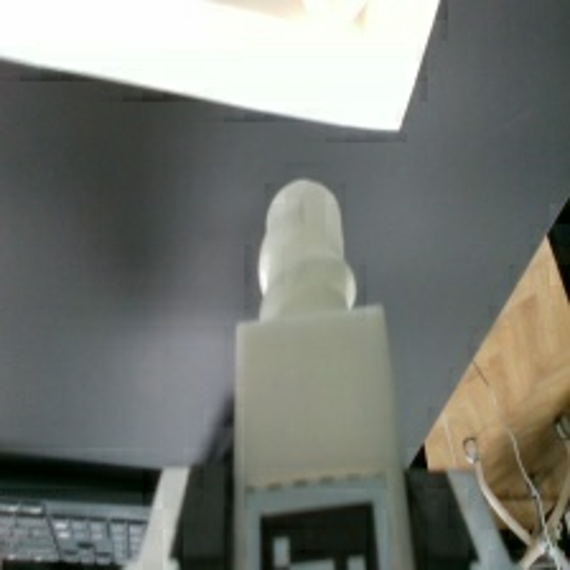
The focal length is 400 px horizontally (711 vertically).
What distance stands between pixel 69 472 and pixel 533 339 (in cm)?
196.1

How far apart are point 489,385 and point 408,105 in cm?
200.4

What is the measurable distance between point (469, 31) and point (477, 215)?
0.089m

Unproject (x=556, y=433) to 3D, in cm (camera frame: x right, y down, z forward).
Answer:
(151.7, 49.1, 228.9)

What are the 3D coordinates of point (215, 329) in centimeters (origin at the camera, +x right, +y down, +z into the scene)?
(-6.0, 2.2, 32.4)

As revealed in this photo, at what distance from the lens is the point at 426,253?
29.7 centimetres

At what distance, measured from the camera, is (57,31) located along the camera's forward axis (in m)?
0.175

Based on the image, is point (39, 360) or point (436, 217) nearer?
point (436, 217)

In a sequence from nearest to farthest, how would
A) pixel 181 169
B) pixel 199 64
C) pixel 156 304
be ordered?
pixel 199 64 < pixel 181 169 < pixel 156 304

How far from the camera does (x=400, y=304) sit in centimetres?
32.3

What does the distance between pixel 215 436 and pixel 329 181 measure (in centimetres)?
22.0

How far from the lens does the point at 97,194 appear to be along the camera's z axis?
0.827 ft

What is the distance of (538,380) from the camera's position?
6.594 feet

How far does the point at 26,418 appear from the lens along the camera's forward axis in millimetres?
370

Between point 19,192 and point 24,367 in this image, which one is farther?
point 24,367

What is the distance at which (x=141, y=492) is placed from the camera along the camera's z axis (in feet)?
1.455

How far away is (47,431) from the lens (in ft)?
1.256

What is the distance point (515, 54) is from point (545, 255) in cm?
161.7

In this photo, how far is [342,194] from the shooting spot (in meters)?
0.264

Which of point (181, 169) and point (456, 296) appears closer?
point (181, 169)

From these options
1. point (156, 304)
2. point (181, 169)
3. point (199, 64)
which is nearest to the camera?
point (199, 64)

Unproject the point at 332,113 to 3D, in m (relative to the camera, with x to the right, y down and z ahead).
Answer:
(0.022, -0.047, 0.202)

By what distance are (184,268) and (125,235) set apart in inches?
1.61
